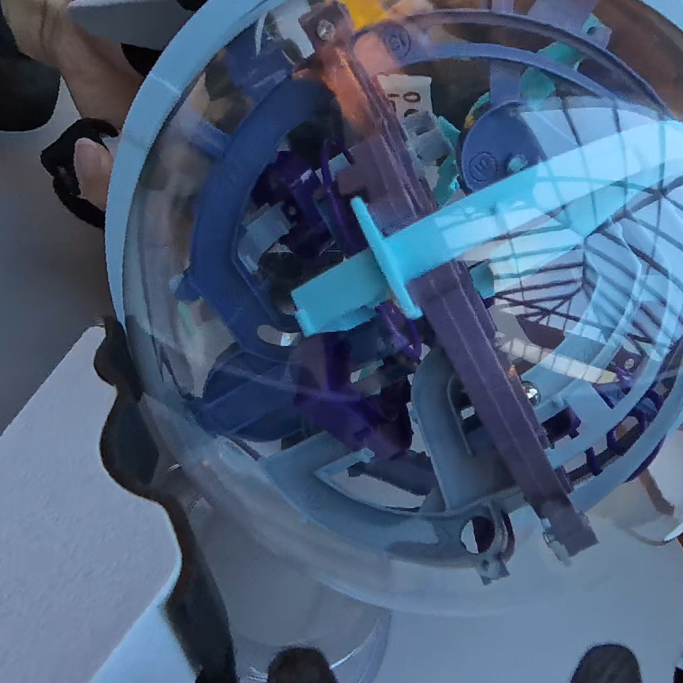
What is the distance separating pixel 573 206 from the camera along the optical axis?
0.105m

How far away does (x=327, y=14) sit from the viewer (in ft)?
0.378

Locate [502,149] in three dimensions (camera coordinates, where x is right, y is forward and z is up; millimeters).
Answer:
(32, 110, 37)

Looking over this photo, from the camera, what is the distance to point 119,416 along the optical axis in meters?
0.103

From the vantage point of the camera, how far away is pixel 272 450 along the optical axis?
0.125 meters

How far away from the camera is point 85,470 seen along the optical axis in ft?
0.301

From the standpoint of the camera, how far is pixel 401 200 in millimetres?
110

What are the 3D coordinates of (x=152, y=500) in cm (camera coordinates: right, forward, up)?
(-2.3, 8.6, -2.0)

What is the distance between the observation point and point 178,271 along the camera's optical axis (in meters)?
0.127

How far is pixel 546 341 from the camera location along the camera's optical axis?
0.107m

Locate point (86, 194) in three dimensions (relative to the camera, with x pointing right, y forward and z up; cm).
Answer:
(-8.9, 24.8, 5.6)

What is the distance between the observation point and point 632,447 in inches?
4.15
